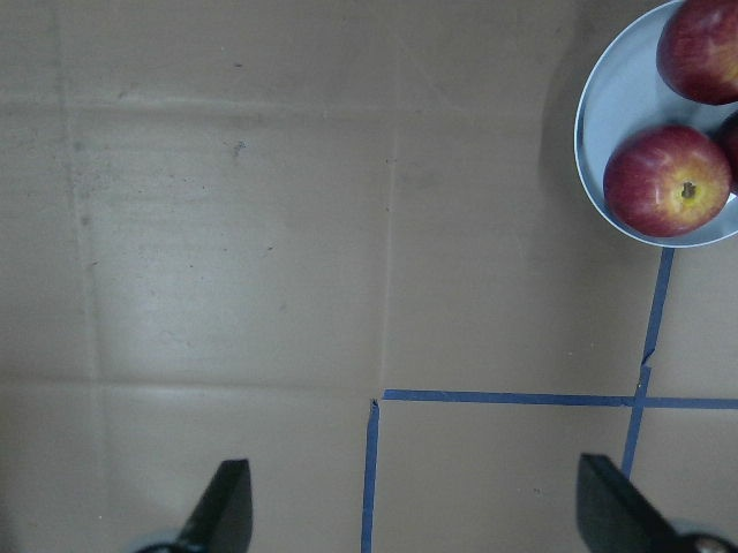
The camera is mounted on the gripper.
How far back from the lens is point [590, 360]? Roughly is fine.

466 mm, roughly.

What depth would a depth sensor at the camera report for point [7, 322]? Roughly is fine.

It's about 447 mm away.

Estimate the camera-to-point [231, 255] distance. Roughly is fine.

437 mm from the camera.

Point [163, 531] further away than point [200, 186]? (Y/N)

Y

